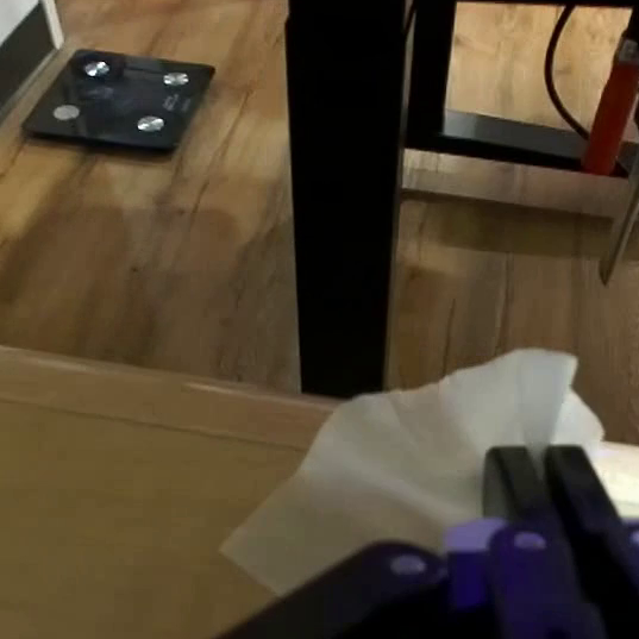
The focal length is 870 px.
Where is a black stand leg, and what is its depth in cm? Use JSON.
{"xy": [346, 63], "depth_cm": 57.0}
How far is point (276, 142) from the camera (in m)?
1.57
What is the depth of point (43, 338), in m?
1.25
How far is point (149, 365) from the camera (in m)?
1.22
